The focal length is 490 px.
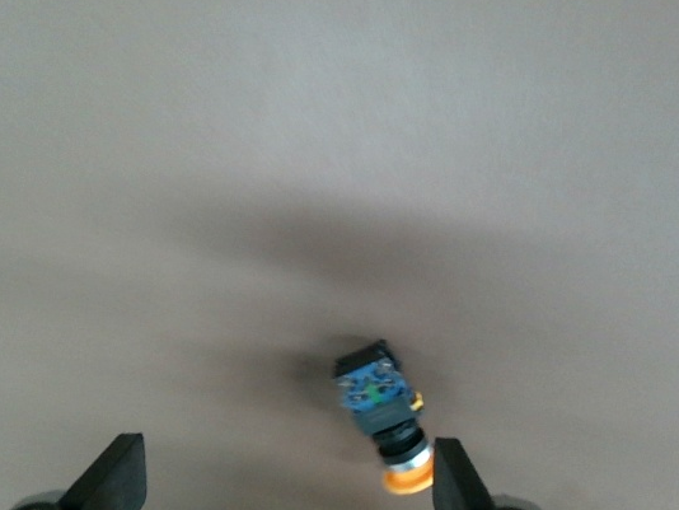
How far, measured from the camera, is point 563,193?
0.267 metres

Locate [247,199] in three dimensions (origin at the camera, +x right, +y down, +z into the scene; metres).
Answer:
(-0.052, -0.031, 0.274)

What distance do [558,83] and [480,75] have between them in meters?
0.040

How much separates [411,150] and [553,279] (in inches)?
4.21

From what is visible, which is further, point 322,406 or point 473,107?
point 322,406

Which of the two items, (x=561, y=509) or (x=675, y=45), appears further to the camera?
(x=561, y=509)

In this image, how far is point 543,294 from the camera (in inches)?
10.94

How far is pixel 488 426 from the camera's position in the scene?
11.61 inches

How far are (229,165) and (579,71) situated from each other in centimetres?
18.9

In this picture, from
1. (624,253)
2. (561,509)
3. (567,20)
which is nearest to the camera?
(567,20)

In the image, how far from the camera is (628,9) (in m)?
0.249

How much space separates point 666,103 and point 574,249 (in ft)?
0.280

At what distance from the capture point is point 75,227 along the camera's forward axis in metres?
0.281

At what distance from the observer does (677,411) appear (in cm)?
28.8

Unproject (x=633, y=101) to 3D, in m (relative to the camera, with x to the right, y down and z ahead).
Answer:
(0.151, -0.079, 0.257)

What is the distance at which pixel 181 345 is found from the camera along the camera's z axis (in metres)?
0.292

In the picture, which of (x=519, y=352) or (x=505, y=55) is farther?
(x=519, y=352)

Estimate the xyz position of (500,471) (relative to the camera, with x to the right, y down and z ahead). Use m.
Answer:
(0.099, 0.133, 0.300)

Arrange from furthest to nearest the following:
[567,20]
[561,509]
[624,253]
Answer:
[561,509]
[624,253]
[567,20]

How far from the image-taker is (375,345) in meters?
0.285

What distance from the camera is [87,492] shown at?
0.113 m

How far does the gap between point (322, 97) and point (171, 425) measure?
0.715ft

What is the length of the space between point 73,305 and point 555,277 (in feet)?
0.924
